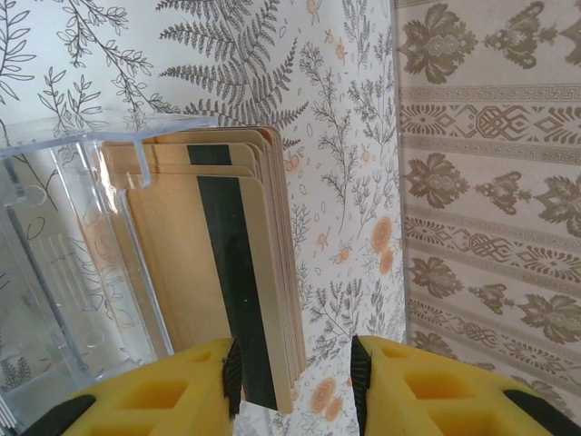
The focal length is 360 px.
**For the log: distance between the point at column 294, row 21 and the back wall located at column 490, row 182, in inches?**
9.9 in

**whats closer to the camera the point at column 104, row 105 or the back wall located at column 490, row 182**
the point at column 104, row 105

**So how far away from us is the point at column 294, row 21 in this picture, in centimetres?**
23.4 cm

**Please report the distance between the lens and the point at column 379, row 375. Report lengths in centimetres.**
6.9 cm

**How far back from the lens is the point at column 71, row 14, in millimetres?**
149 mm

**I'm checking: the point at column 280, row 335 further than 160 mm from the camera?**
no

